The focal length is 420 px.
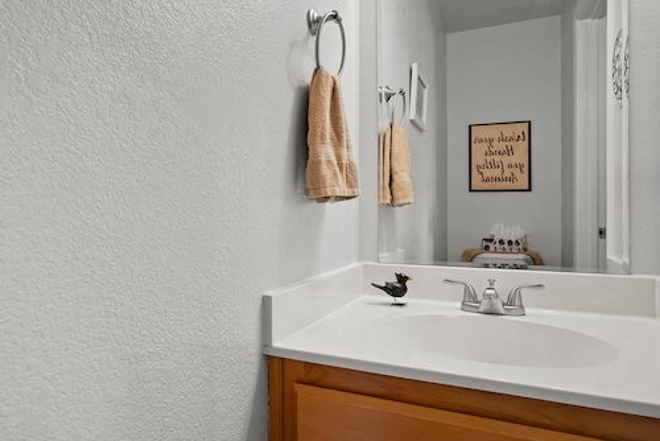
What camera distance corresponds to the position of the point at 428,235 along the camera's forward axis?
1427mm

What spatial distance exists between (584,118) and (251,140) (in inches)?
38.6

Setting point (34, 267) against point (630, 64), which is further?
point (630, 64)

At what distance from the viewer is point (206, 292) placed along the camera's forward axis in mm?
788

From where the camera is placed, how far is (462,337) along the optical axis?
1.16 m

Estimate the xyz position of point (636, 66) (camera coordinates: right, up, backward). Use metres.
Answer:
(0.85, 0.43, -1.13)

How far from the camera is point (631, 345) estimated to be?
35.1 inches

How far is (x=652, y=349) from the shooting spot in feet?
2.82

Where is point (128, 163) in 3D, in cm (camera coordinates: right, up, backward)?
(-29, 8, -64)

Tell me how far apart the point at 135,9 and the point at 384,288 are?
3.13ft

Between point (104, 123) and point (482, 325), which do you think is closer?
point (104, 123)

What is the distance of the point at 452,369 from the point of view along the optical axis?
30.9 inches

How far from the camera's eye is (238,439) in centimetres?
86

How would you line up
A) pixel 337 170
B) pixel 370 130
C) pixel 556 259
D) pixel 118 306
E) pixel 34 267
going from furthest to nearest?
pixel 370 130
pixel 556 259
pixel 337 170
pixel 118 306
pixel 34 267

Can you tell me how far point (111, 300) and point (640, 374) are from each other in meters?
0.90

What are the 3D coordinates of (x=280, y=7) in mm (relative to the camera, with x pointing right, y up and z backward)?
(-113, 497, -1012)

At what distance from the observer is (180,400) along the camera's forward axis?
726mm

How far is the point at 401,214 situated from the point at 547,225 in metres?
0.46

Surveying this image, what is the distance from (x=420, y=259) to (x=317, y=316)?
0.47m

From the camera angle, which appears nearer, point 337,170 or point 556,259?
point 337,170

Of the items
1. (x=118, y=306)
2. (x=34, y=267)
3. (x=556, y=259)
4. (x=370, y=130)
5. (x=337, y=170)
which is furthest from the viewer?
(x=370, y=130)

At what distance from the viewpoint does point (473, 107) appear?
1.34 meters

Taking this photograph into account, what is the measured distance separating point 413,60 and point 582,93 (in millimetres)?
539
